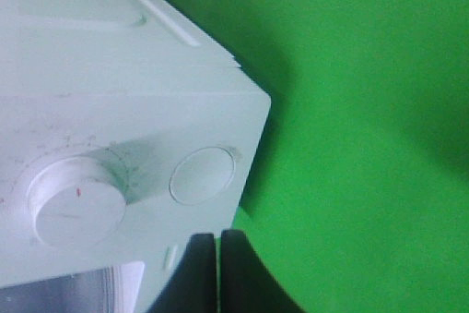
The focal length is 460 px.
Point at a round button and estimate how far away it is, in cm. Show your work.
Position in the image: (205, 172)
Edges: (170, 191), (233, 159)
Size in pixels = sqrt((233 - 170)**2 + (191 - 159)**2) = 71 px
Actual size ~ 3.5 cm
Depth = focal length * actual size / size in pixels = 460 * 3.5 / 71 = 22.7 cm
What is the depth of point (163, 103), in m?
0.195
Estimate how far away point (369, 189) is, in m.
0.192
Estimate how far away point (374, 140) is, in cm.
19.0
